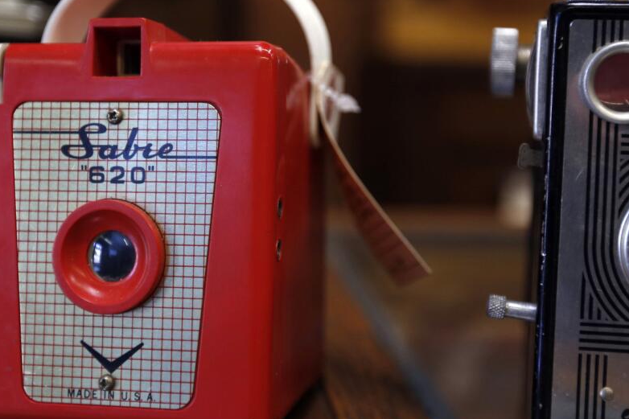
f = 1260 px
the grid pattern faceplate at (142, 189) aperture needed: 5 centimetres.
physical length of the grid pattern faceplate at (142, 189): 8 centimetres.
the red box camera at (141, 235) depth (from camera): 31 centimetres.
